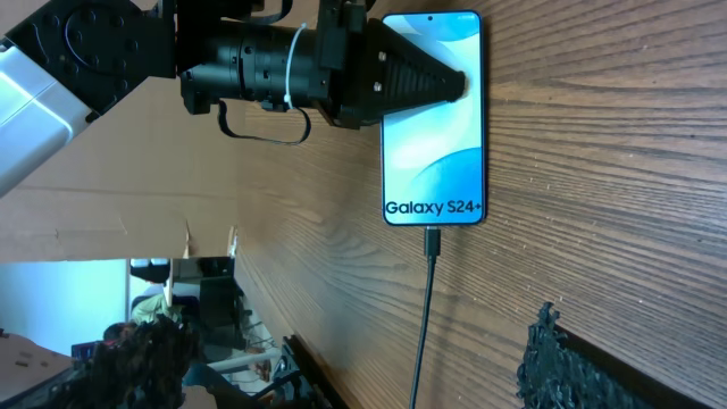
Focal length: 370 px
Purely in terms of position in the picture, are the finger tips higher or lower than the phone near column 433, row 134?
The finger tips are lower in the picture.
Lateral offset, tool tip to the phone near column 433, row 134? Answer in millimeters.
Just about 52 mm right.
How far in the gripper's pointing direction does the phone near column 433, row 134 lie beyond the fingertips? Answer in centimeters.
The phone near column 433, row 134 is 19.9 cm ahead.
